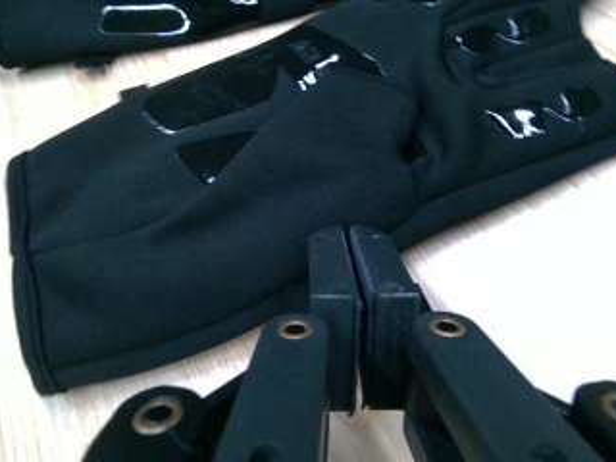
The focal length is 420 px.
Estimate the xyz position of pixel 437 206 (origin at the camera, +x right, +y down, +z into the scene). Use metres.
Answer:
(0.037, -0.007, 0.118)

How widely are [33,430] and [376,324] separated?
9.9 cm

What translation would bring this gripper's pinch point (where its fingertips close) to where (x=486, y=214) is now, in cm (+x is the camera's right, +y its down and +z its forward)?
(4.1, -1.1, 0.7)

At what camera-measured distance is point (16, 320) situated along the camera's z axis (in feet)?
0.338

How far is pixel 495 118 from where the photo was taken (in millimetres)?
122

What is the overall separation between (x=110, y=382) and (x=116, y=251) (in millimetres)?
37

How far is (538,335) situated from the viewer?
103 millimetres

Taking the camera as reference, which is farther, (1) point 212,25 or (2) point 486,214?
(1) point 212,25

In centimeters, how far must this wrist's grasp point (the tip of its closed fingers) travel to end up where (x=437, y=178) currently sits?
3.5

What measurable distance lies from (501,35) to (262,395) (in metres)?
0.136

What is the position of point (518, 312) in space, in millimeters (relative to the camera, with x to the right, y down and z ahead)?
(54, 21, 106)

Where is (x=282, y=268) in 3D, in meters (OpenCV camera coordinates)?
(-0.006, 0.009, 0.100)

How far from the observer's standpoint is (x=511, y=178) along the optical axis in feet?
0.391

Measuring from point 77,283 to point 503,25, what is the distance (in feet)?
0.500

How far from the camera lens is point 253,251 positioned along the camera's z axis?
0.099 meters

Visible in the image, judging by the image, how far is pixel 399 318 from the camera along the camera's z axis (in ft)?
0.232

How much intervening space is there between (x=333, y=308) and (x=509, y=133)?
83mm

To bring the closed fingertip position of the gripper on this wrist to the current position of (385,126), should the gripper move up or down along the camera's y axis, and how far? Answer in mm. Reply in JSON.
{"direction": "up", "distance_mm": 35}

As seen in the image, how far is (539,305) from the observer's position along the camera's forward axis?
106 mm

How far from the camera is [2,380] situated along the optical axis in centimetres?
11.7

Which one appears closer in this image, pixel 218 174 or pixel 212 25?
pixel 218 174

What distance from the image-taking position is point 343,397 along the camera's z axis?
0.075 metres

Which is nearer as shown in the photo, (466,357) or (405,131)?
(466,357)

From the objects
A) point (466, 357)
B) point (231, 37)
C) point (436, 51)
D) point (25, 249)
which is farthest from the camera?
point (231, 37)

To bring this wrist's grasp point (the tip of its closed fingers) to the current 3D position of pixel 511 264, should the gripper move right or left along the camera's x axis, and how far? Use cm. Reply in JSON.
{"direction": "right", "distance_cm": 4.5}

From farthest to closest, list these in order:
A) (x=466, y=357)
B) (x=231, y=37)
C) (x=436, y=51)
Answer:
1. (x=231, y=37)
2. (x=436, y=51)
3. (x=466, y=357)

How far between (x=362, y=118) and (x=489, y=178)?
0.041m
